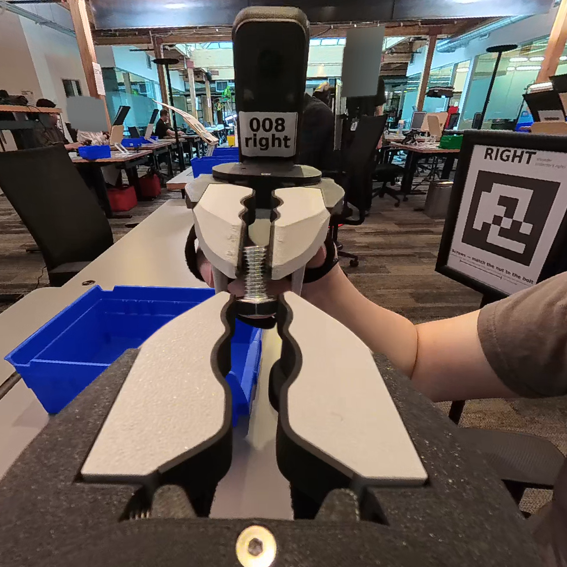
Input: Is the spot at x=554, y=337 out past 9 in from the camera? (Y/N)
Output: Y
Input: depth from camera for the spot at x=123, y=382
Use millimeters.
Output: 78 mm
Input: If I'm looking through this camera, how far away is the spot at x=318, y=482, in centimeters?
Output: 6.6 cm
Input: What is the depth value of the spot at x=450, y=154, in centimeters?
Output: 429.0 cm
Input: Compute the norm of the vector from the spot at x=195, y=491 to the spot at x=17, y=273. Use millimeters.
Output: 3372 mm
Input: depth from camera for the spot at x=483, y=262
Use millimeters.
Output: 749 mm
